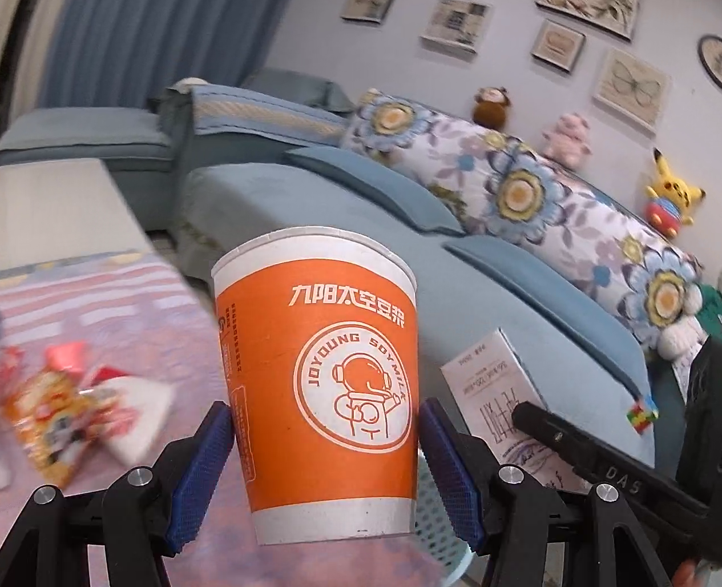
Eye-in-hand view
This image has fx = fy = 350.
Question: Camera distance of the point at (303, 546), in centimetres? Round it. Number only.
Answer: 22

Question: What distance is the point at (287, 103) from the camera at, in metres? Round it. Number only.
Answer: 1.21

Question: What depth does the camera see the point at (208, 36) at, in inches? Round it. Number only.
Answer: 65

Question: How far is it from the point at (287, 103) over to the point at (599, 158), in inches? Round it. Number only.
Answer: 47

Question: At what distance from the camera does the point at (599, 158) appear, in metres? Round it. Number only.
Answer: 1.02

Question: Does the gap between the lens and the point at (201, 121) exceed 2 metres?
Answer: No

